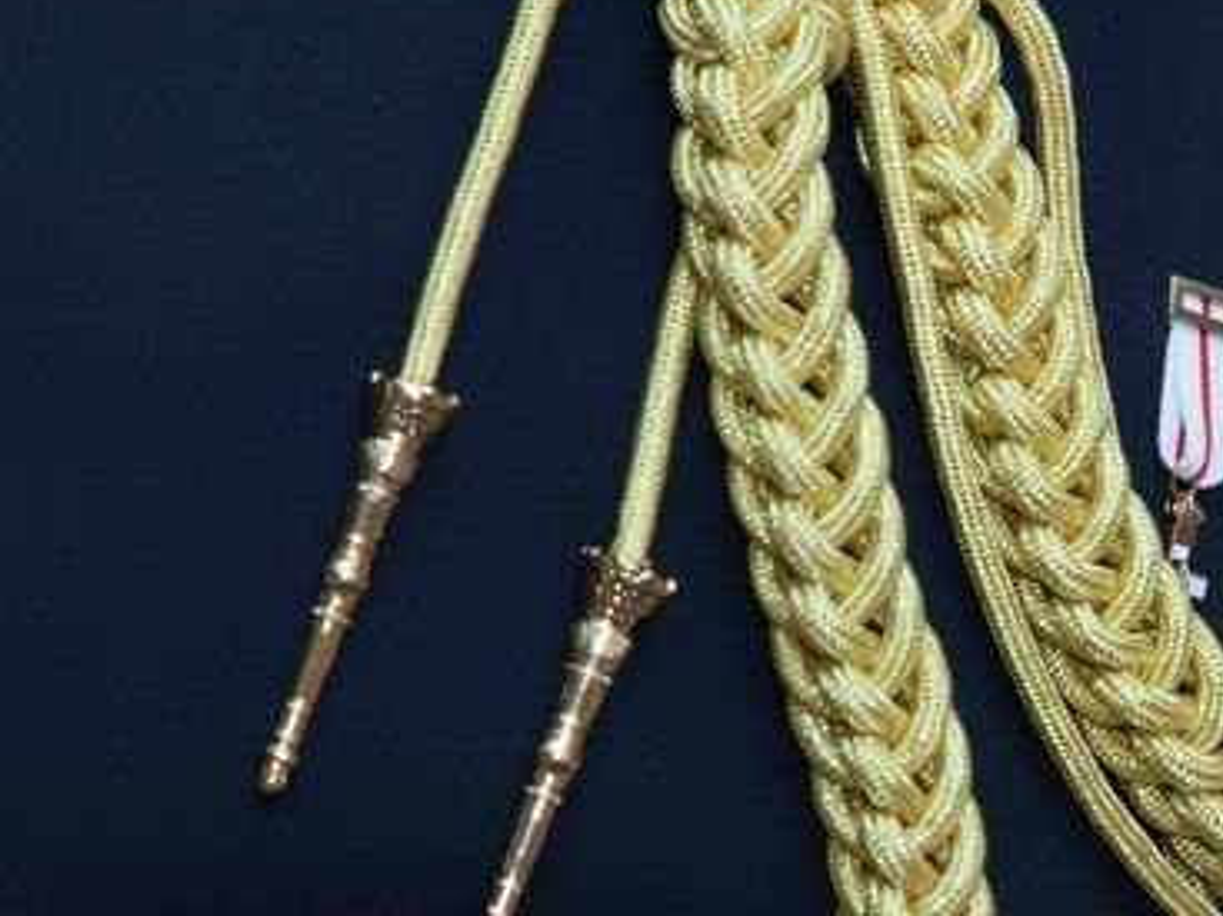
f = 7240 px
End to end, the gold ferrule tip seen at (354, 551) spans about six centimetres.
